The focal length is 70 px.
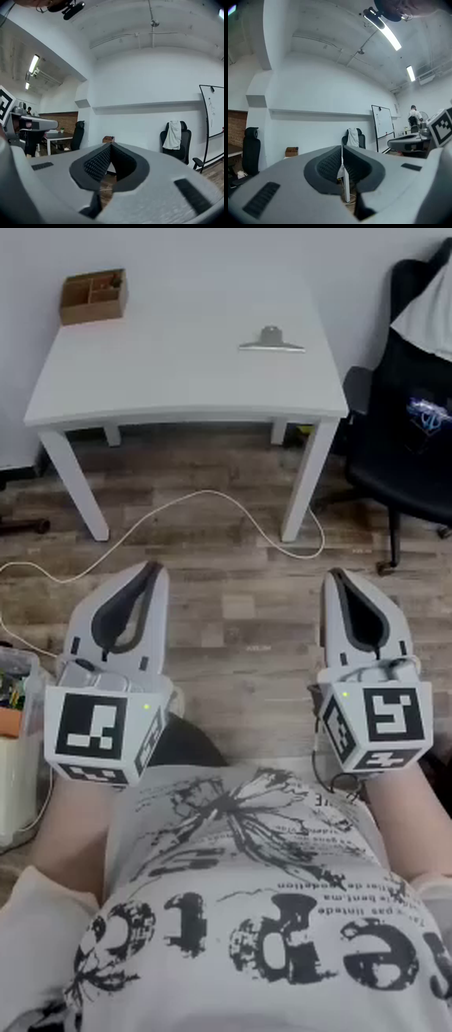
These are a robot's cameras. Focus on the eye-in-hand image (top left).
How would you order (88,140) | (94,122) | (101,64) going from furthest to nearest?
(101,64) → (94,122) → (88,140)

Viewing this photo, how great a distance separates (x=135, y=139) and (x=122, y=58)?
1.97 m

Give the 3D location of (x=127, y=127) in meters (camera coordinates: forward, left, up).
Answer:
(1.263, -0.296, -0.305)

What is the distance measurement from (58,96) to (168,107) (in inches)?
150.13

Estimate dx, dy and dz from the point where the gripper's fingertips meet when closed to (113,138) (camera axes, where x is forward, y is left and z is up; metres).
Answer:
(1.106, -0.039, -0.456)

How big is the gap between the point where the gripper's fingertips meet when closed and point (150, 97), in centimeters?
120.8

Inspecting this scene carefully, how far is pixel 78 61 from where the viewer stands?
3.918 feet

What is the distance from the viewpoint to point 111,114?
4.745 feet

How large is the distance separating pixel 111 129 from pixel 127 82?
3.328 ft

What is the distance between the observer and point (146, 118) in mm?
1173

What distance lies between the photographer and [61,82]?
266.3cm

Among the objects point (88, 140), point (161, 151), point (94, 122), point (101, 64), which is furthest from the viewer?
point (101, 64)

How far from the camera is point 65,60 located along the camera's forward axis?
2.956 feet

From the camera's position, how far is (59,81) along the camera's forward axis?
2.59 metres

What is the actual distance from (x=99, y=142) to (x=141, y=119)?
998mm

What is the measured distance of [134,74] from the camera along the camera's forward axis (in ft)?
4.10

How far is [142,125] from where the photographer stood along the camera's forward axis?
1.17 meters

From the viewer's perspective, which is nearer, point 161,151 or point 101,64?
point 161,151

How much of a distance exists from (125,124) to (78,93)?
4.336ft

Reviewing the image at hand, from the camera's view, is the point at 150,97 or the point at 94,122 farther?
the point at 94,122

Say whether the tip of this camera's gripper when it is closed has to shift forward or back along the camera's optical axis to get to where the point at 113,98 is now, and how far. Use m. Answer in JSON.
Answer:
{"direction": "forward", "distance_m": 1.206}

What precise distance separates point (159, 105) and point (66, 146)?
9.151 ft

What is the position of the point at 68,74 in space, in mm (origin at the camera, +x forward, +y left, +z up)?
(2522, 2094, 1800)

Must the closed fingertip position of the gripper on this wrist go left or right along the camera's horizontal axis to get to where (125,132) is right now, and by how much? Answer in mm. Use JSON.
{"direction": "right", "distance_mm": 262}

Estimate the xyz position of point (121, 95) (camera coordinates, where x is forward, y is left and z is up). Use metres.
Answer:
(1.260, -0.184, 0.321)

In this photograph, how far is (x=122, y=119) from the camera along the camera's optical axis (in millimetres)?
1327

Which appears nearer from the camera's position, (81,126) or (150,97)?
(150,97)
